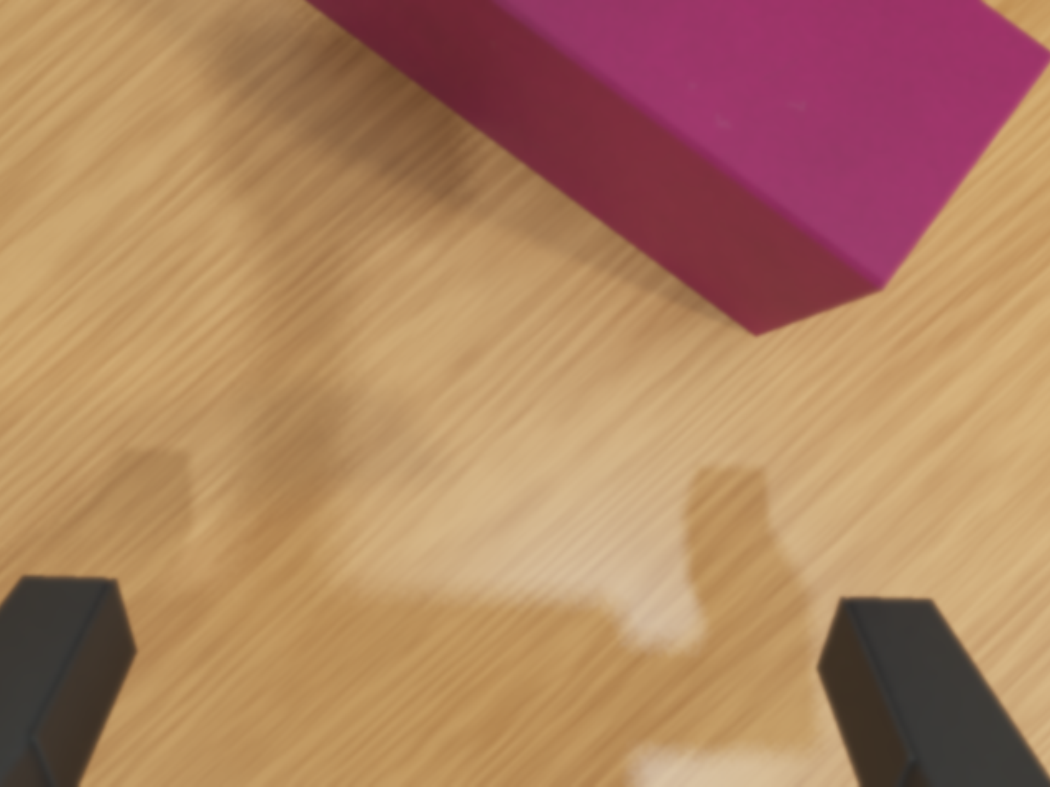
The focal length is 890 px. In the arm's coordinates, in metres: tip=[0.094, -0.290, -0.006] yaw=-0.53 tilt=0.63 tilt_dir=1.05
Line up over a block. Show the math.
Block: at (728, 122)
Where the gripper would land, going straight down: (482, 570)
Gap right in the picture ≈ 0.024 m
Gap up in the picture ≈ 0.054 m
Picture right, in the arm's axes = (cos(yaw), sin(yaw)) = (cos(-0.53), sin(-0.53)) = (0.863, -0.506)
Picture up, in the arm's axes = (-sin(yaw), cos(yaw)) = (0.506, 0.863)
Move = gap right × picture right + gap up × picture up = 0.024 × (0.863, -0.506) + 0.054 × (0.506, 0.863) = (0.048, 0.034) m
Goal = tip + move = (0.094, -0.290) + (0.048, 0.034) = (0.142, -0.256) m
Distance to move = √(0.048² + 0.034²) = 0.059 m
Lined up before the move (within 0.02 m)? 0.059 ≥ 0.02, so no
